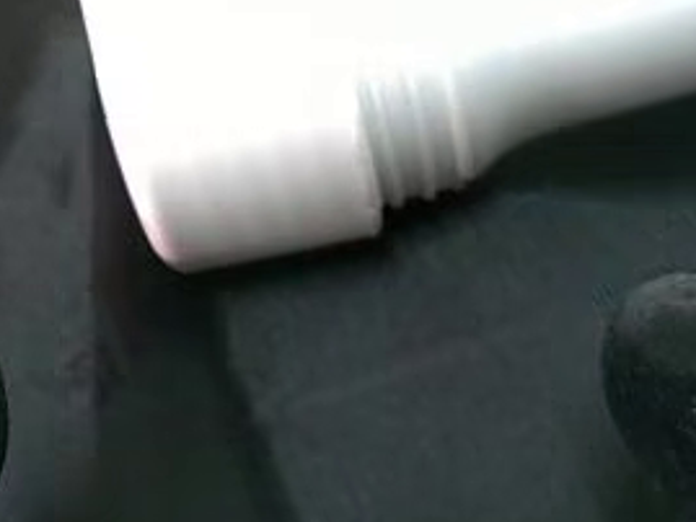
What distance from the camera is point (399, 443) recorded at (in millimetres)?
123

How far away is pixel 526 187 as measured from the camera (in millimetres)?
145

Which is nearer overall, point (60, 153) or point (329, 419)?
point (329, 419)

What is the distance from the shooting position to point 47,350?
14.4 cm

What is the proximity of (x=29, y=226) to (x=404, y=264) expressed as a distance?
2.48 inches

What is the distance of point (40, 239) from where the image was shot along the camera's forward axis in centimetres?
16.0

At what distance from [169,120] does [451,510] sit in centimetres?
5.6

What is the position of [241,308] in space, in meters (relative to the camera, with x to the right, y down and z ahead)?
(-0.014, 0.006, 0.140)

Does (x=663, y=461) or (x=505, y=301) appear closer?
(x=663, y=461)

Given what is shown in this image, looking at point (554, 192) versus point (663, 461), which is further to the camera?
point (554, 192)

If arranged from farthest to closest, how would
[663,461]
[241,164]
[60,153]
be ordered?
[60,153] → [241,164] → [663,461]

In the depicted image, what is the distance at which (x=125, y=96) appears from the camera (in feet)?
0.423

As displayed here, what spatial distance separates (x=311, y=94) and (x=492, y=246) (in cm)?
3.1

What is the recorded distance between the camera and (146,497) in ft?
0.404

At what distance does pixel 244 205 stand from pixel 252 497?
0.036 metres

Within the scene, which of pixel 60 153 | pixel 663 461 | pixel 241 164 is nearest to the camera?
pixel 663 461

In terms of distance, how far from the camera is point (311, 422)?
127 mm

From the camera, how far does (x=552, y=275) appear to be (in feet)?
0.443

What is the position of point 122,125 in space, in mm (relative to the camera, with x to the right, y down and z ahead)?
(-28, -17, 129)

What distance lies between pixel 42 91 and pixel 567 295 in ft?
0.368

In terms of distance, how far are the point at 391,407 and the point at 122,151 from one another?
0.046 m

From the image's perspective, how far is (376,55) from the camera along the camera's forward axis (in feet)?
0.427

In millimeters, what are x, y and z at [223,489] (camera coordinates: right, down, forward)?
(-15, 27, 123)
